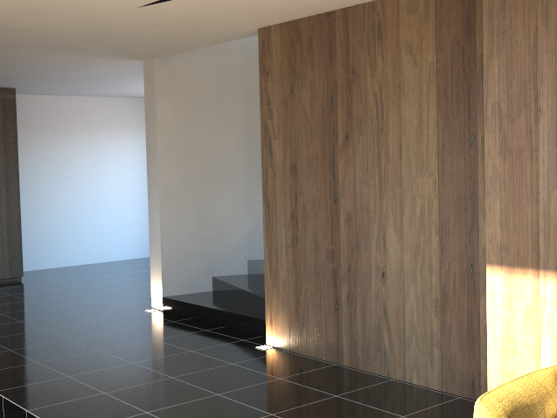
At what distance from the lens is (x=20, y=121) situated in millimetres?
11492

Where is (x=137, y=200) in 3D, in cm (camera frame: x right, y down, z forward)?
(-237, -14, 1289)

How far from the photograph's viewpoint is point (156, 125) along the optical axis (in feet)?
26.8

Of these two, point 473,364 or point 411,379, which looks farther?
point 411,379

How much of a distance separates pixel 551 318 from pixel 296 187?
9.24 ft

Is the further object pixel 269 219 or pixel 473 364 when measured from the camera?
pixel 269 219

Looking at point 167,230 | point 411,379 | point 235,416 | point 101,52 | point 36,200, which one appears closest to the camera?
point 235,416

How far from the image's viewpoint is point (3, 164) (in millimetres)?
10452

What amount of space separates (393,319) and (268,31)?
256 centimetres

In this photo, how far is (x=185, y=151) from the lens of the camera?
8355 mm

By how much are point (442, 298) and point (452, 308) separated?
93 millimetres

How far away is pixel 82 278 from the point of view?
10.8m

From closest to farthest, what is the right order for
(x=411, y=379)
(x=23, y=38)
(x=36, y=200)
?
(x=411, y=379) < (x=23, y=38) < (x=36, y=200)

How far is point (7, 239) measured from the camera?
10.5m

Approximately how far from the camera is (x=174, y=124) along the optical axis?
8.27 m

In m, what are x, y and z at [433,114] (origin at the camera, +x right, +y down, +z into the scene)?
(1.02, -0.63, 5.22)

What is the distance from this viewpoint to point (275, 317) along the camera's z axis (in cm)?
656

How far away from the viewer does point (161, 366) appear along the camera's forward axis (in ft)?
19.8

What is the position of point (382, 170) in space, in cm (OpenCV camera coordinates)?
(74, -28, 558)

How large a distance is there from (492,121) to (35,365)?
406 centimetres

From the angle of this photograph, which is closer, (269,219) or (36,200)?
(269,219)

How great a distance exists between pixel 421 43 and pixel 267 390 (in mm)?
2579

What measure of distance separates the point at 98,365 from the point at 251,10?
118 inches
